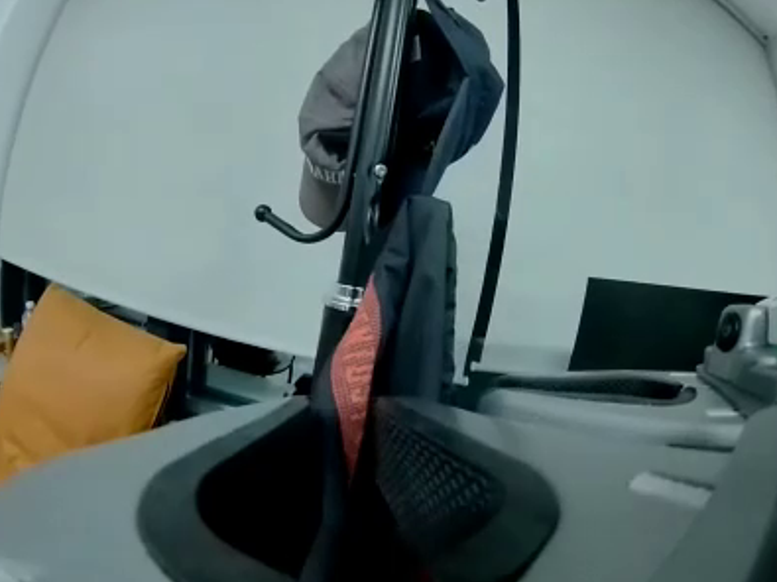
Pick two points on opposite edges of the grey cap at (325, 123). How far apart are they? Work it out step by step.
True size ~ 23.9 cm
Edge pixels: (308, 219), (340, 45)
Size in pixels = sqrt((340 - 308)**2 + (219 - 45)**2) = 177 px
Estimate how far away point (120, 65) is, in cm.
70.8
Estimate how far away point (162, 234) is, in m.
0.688
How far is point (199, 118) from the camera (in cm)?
68.5
